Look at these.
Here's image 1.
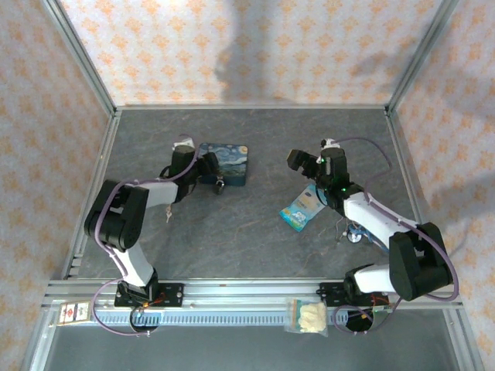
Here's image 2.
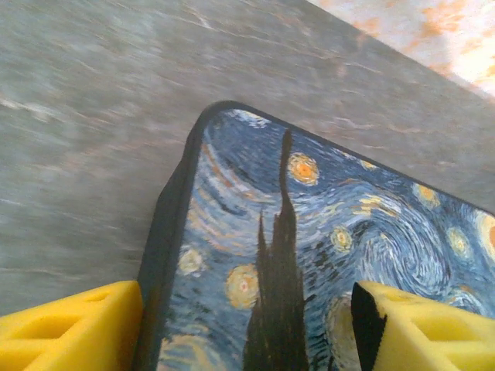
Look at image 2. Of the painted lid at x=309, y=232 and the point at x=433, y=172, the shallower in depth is the painted lid at x=309, y=232.
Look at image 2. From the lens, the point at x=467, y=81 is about 44.6 centimeters away.
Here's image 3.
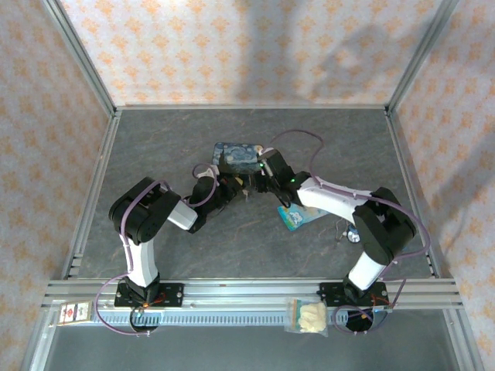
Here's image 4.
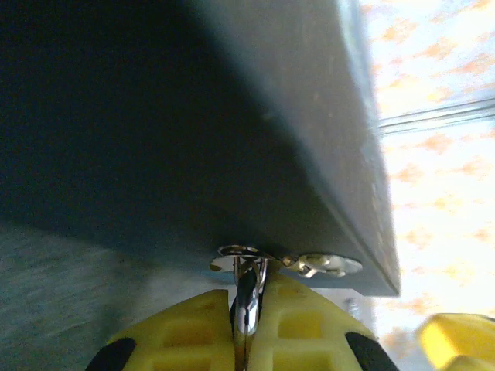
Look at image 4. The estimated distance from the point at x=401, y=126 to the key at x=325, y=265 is 75.1 centimeters.
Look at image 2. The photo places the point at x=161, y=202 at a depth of 13.7 centimeters.
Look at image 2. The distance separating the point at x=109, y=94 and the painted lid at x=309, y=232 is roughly 13.7 centimeters.
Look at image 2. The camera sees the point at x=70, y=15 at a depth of 17.8 centimeters.
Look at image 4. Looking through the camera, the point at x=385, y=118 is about 73.2 centimeters away.
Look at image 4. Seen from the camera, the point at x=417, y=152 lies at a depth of 70.4 centimeters.
